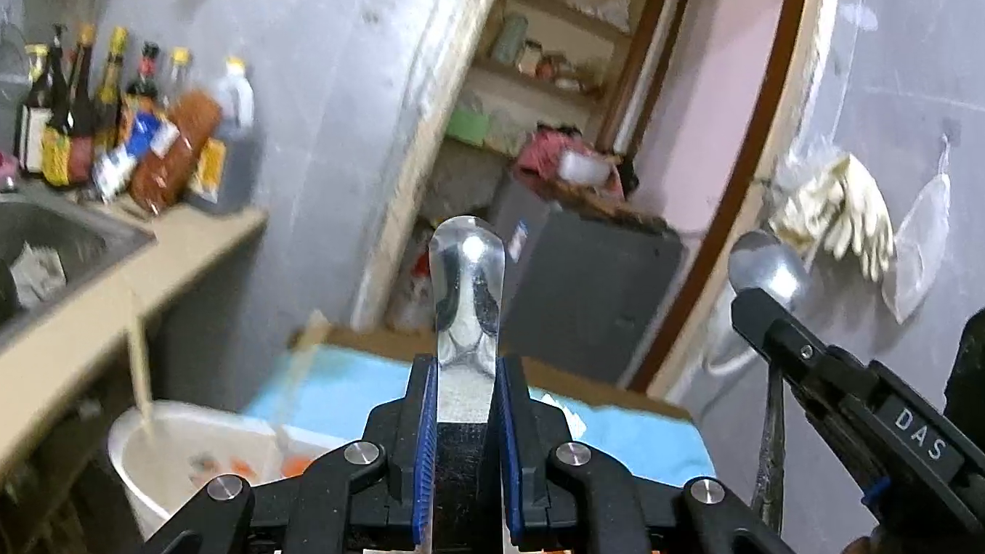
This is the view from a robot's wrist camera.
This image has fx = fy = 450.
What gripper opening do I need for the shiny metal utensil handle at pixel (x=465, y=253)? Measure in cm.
Approximately 1.8 centimeters.

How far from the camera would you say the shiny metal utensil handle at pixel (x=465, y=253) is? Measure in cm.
Approximately 13.6 centimeters.

